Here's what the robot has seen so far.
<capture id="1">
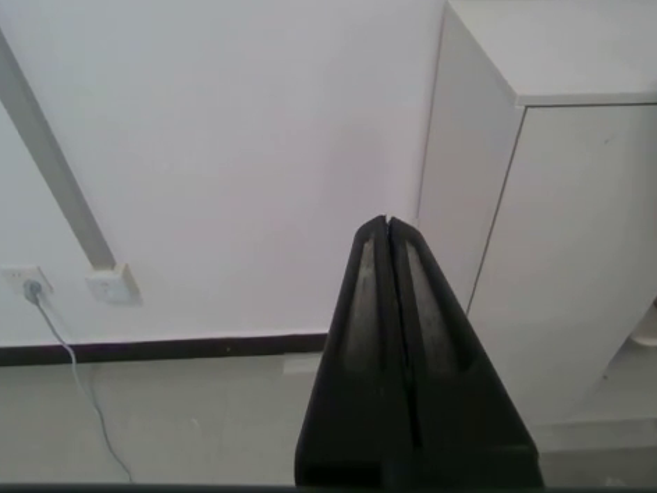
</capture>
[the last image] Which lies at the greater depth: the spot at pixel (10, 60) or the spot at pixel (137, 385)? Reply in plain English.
Of the spot at pixel (10, 60) and the spot at pixel (137, 385), the more remote from the camera is the spot at pixel (137, 385).
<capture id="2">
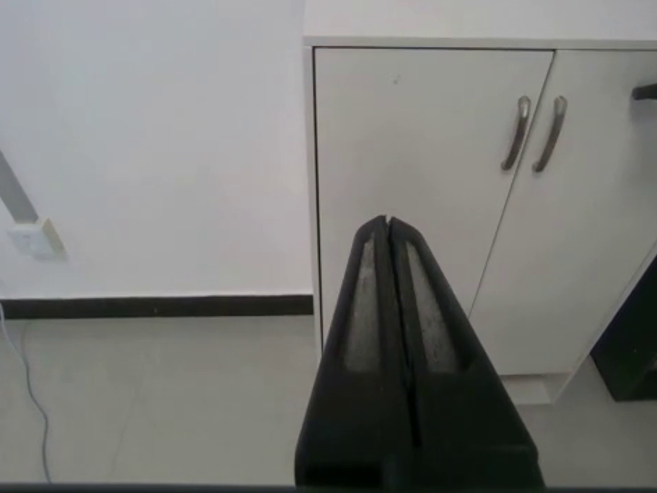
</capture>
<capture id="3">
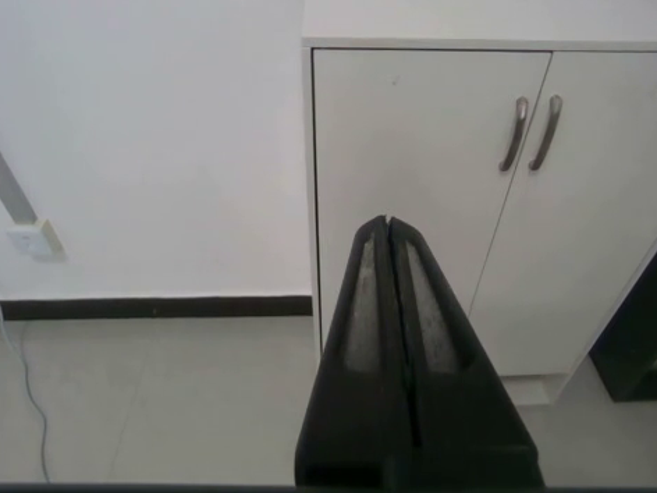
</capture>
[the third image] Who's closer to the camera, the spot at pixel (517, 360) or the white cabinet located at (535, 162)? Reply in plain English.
Of the two, the spot at pixel (517, 360) and the white cabinet located at (535, 162), the one nearest the camera is the white cabinet located at (535, 162).
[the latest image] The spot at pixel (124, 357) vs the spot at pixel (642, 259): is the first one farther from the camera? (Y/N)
Y.
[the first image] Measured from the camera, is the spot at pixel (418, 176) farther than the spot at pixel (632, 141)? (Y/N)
Y.
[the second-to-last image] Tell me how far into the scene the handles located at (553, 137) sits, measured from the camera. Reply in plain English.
The camera sees the handles located at (553, 137) at a depth of 57.4 cm.
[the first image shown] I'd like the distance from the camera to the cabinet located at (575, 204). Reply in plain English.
The distance between the lens and the cabinet located at (575, 204) is 47.9 cm.
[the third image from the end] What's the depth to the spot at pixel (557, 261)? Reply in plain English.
The range from the camera to the spot at pixel (557, 261) is 54.2 cm.
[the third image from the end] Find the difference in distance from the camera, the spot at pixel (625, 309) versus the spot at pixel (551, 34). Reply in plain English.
The camera's distance to the spot at pixel (625, 309) is greater than its distance to the spot at pixel (551, 34) by 15.0 cm.
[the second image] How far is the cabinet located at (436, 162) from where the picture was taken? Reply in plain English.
Along the camera's viewing axis, the cabinet located at (436, 162) is 59.8 cm out.
